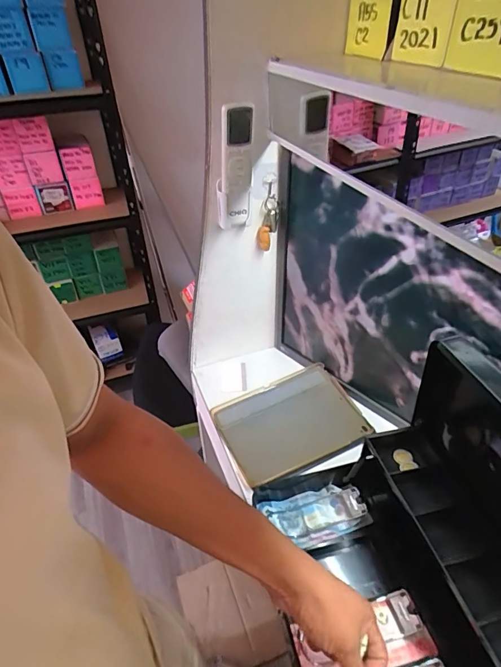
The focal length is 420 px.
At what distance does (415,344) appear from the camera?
63.1 centimetres

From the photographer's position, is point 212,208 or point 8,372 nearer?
point 8,372

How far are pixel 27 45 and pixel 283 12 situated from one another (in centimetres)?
73.0

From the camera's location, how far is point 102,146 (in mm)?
1296

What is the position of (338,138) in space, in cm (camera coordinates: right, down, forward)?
(30.5, -67.5, 144.1)

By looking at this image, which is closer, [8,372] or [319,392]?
[8,372]

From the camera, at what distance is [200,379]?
0.850 meters

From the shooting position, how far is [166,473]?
396 millimetres

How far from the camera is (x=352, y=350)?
741 millimetres

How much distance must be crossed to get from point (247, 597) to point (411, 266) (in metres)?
1.032

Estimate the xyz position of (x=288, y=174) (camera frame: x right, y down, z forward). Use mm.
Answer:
(59, -247, 649)

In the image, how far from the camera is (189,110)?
3.738ft

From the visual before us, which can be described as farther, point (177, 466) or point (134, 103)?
point (134, 103)

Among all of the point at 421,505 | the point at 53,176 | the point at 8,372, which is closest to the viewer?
the point at 8,372

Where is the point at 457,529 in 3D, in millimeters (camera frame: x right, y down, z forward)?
(236, 223, 475)

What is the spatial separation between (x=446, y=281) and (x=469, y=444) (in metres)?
0.238

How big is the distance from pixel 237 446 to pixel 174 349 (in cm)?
69.6

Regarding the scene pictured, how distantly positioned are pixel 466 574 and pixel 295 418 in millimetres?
349

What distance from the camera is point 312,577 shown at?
0.398m

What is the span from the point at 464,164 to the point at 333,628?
79.85 inches

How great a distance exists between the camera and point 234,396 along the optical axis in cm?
78.6

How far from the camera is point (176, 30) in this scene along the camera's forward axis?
1.002 metres

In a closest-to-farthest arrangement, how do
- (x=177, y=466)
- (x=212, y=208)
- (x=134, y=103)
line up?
(x=177, y=466), (x=212, y=208), (x=134, y=103)
